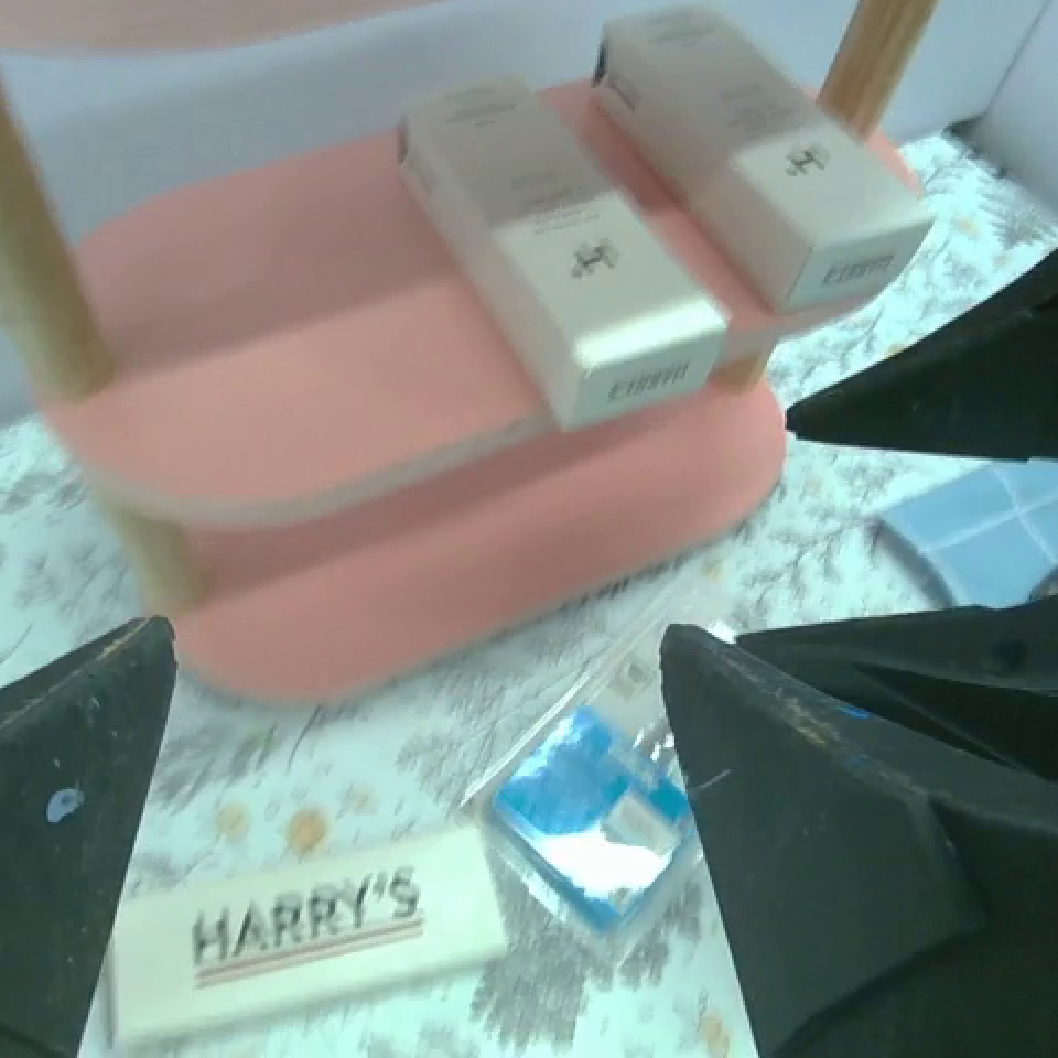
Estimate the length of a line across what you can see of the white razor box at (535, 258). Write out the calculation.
True size ≈ 6.4 cm
Endpoints: (479, 294), (626, 201)
Size in the image = √((626 - 479)² + (294 - 201)²) = 174 px
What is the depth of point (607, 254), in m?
0.306
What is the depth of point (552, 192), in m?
0.324
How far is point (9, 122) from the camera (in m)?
0.232
